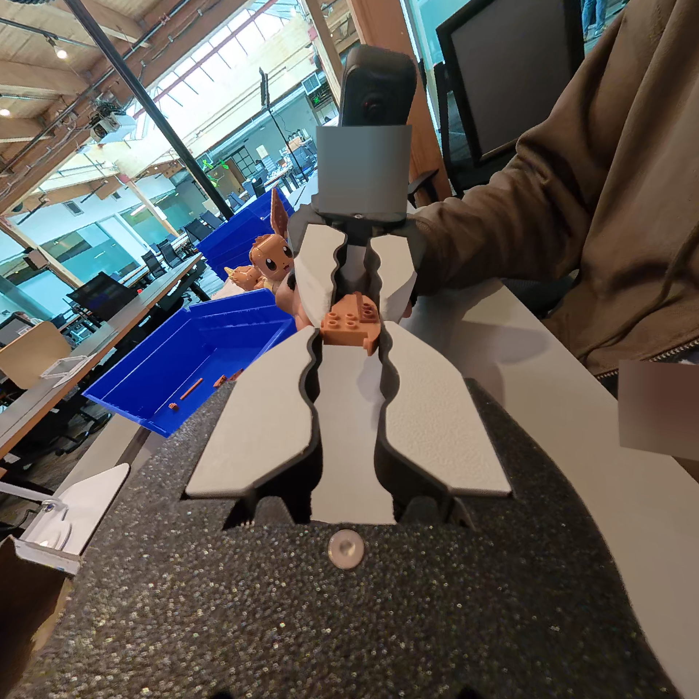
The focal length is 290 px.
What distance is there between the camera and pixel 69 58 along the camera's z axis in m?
3.938

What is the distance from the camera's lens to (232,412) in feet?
0.268

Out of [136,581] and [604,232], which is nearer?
[136,581]

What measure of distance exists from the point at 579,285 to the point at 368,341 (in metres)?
0.322

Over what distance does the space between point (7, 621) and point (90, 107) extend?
22.143 feet

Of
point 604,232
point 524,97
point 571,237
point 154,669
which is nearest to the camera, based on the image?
point 154,669

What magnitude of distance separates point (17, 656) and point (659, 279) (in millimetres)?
653

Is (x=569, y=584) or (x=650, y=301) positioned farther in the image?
(x=650, y=301)

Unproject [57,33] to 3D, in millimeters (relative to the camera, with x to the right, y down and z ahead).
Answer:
(-3533, -3824, 3551)

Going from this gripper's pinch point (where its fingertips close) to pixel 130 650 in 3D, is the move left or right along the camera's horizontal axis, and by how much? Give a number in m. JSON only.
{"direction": "left", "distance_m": 0.029}

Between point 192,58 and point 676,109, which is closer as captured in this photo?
point 676,109

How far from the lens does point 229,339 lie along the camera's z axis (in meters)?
0.556

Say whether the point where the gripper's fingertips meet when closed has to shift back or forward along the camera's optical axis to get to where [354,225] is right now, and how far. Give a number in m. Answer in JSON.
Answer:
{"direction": "forward", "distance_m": 0.067}

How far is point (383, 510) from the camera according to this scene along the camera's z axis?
0.710 feet

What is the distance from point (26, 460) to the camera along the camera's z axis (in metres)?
2.971

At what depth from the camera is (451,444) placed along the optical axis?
0.237 ft

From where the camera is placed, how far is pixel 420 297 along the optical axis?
392 millimetres

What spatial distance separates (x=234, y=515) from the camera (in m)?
0.060

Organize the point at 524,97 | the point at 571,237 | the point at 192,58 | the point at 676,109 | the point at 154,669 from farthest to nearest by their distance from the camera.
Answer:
the point at 192,58 > the point at 524,97 > the point at 571,237 > the point at 676,109 > the point at 154,669

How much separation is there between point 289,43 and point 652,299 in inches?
271.86

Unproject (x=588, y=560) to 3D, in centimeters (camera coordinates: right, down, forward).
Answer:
(4.2, 3.7, 5.2)

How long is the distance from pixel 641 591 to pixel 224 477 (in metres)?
0.196

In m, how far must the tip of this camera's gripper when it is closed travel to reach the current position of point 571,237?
0.337

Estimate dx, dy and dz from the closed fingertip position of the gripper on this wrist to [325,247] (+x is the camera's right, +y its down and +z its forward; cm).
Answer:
(-1.4, -5.5, 4.0)

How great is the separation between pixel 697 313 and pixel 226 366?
56.6 cm

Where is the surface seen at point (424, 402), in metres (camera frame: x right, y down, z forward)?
(0.022, 0.015, 0.085)

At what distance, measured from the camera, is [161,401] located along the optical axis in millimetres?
535
